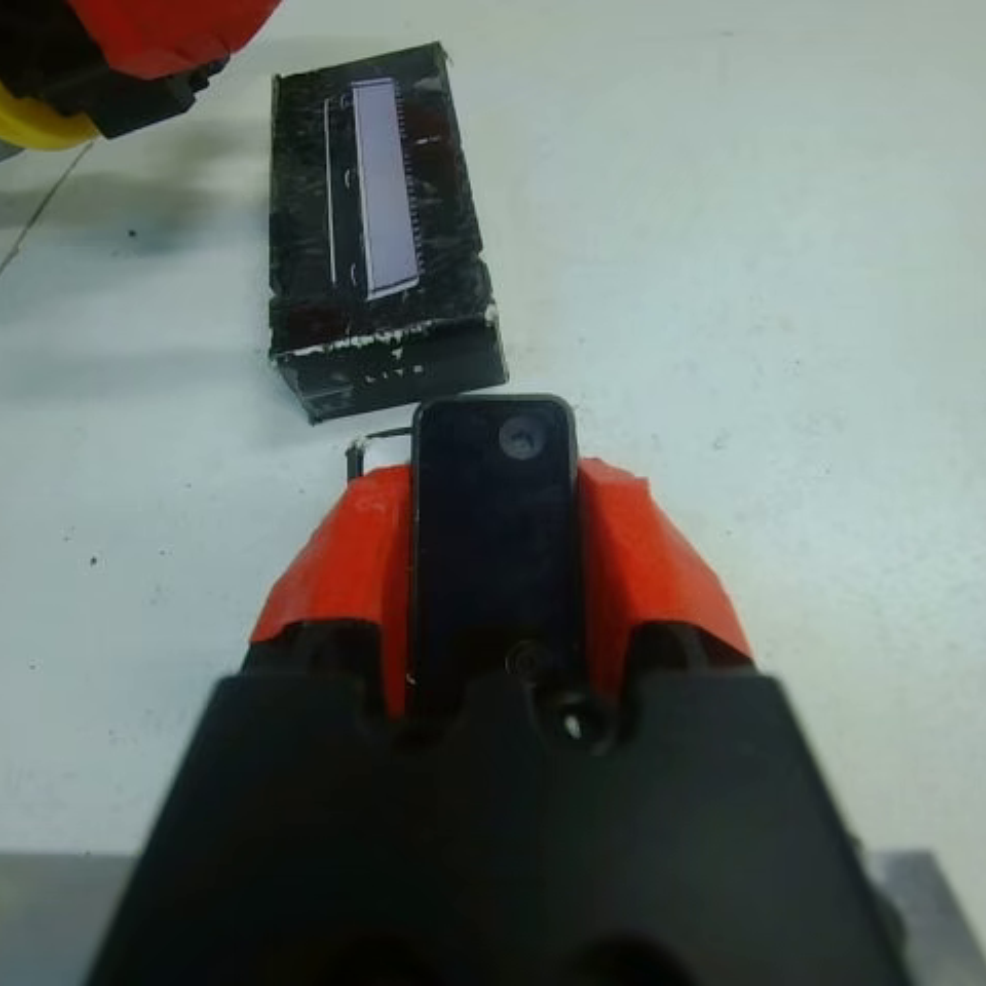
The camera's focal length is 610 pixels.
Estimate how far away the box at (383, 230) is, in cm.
15.8
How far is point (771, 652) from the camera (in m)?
0.13
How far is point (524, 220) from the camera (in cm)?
18.6
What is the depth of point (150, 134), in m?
0.23
